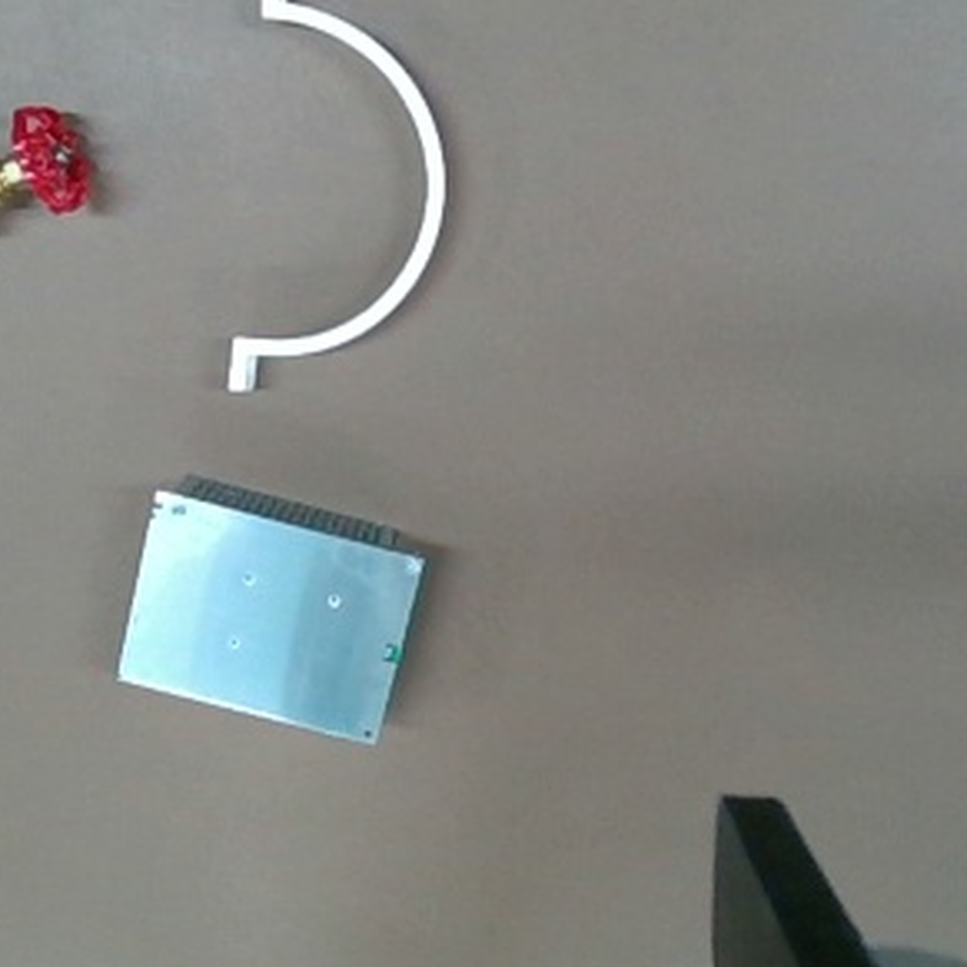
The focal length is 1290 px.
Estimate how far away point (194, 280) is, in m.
0.625
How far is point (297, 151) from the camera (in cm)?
61.2
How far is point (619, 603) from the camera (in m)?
0.643
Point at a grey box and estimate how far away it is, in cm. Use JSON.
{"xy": [267, 599], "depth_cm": 61.3}
